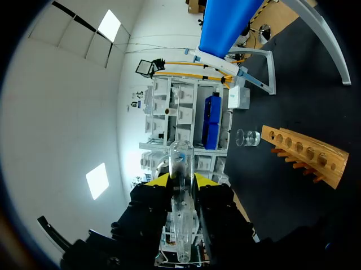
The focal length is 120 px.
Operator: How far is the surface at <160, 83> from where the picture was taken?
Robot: 1.77 metres
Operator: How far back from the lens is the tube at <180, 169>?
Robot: 0.12 metres
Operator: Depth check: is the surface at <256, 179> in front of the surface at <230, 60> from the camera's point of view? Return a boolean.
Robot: true
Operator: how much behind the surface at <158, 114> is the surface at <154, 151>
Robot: 0.42 metres
